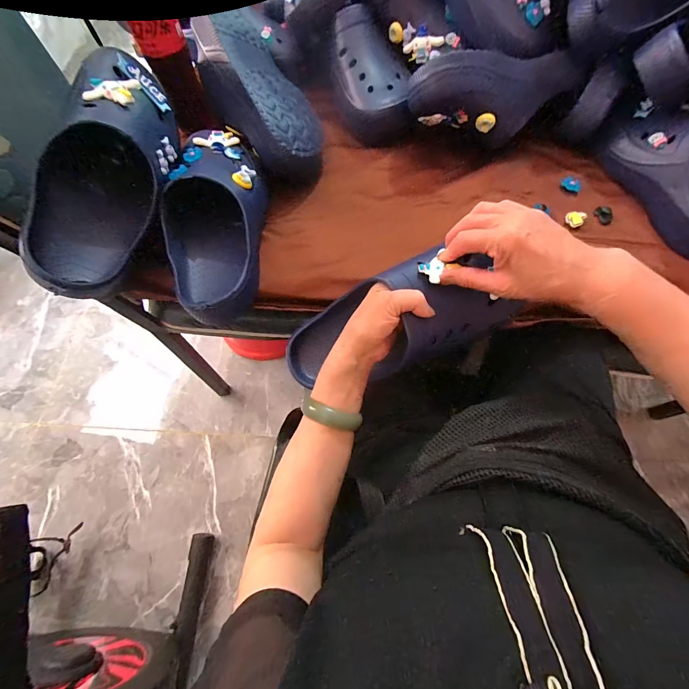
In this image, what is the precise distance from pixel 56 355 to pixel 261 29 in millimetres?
1112

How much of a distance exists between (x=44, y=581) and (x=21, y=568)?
1.873 feet

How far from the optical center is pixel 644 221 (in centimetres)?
42.9

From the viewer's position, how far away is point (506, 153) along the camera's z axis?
18.57 inches

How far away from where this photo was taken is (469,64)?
0.40 m

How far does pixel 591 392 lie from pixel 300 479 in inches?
14.89

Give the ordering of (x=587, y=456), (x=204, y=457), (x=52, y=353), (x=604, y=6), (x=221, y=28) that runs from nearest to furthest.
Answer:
(x=587, y=456) → (x=604, y=6) → (x=221, y=28) → (x=204, y=457) → (x=52, y=353)

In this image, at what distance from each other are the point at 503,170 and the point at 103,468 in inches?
45.81

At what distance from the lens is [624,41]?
1.319ft

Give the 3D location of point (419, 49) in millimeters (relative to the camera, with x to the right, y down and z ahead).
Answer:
(113, -450, 501)

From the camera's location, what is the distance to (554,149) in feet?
1.57

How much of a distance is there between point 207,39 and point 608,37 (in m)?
0.52

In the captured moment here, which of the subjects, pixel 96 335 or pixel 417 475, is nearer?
pixel 417 475

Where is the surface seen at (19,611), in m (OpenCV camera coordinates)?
(-0.387, 0.318, 0.389)

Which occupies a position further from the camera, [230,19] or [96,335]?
[96,335]

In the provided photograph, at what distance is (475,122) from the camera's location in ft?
1.46

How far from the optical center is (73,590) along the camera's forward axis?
812 mm

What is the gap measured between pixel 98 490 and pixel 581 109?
4.273 ft

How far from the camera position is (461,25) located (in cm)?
46.2

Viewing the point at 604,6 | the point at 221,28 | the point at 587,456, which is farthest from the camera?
the point at 221,28

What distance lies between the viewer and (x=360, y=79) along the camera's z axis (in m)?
0.49

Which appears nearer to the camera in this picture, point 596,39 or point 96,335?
point 596,39

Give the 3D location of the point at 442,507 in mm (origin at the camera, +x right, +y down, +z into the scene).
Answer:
(80, 135, 272)
